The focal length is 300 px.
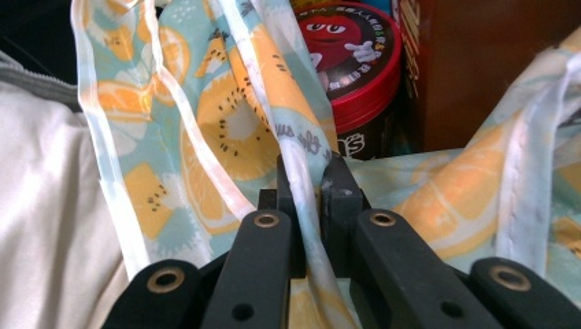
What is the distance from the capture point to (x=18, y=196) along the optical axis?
169 mm

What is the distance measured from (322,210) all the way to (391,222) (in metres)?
0.02

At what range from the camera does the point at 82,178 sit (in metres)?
0.20

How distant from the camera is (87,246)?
0.587 feet

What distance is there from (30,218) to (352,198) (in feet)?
0.61

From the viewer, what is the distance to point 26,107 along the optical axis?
0.703 ft

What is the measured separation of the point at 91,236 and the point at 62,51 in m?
0.30

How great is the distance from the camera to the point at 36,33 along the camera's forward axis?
1.134 feet

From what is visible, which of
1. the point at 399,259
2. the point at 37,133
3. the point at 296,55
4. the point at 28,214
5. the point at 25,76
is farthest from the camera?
the point at 25,76

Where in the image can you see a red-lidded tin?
(350, 55)

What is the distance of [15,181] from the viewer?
173mm

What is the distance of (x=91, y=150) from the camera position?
21.6 cm

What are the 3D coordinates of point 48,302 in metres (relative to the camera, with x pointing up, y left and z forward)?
(-0.071, 0.125, 0.153)

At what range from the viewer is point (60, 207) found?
17.7 cm

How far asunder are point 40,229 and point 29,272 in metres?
0.02

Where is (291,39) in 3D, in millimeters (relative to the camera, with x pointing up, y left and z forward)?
(43, -1, 102)

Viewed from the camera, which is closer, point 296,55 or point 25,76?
point 296,55

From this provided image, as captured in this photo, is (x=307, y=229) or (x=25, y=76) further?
(x=25, y=76)
